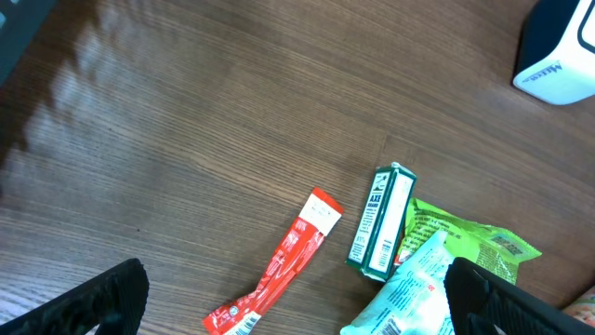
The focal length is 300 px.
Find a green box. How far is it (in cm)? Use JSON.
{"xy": [375, 247], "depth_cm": 24.9}
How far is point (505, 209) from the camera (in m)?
0.33
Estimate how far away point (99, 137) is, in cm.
23.5
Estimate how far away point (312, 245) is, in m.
0.26
